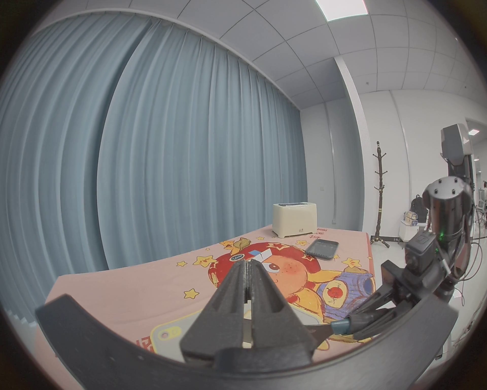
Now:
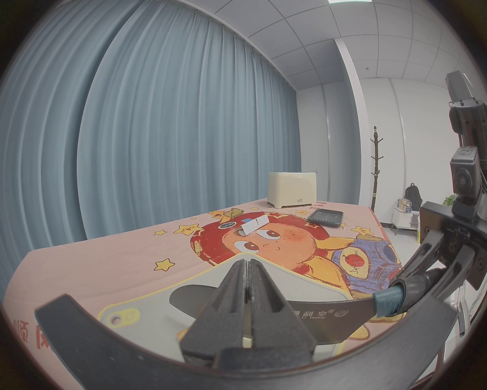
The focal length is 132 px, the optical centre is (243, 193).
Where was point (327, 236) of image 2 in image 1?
[318, 269]
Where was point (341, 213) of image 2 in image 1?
[336, 244]
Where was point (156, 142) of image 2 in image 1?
[170, 172]
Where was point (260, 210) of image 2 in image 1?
[265, 241]
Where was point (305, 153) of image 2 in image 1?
[310, 171]
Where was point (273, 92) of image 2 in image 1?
[277, 113]
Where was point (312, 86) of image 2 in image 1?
[315, 104]
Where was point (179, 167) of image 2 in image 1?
[191, 194]
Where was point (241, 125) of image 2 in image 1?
[247, 150]
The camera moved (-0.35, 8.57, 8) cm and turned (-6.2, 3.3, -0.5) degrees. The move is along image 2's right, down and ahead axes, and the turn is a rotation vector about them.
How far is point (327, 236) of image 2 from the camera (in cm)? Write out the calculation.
Same point in image 1: (318, 269)
Lens distortion: too large to triangulate
Depth ≈ 28.6 cm
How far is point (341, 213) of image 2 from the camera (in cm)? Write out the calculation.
Same point in image 1: (336, 244)
Lens distortion: too large to triangulate
Depth ≈ 40.9 cm
